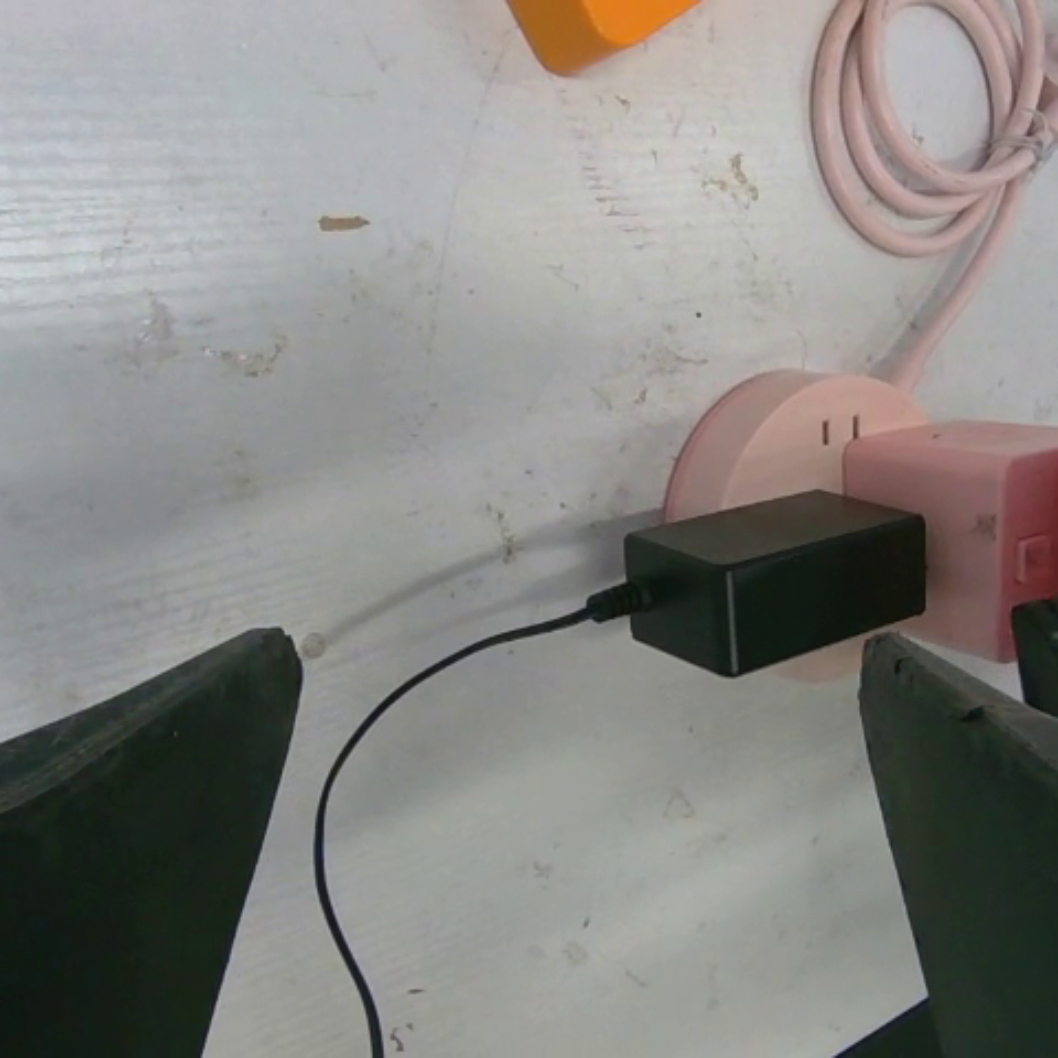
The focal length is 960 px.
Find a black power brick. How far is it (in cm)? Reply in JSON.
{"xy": [774, 580], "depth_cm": 23.2}
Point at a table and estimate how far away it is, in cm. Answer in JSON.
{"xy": [9, 331], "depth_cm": 20.9}
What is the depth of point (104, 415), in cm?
22.1
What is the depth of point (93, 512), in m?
0.223
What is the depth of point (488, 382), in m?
0.267
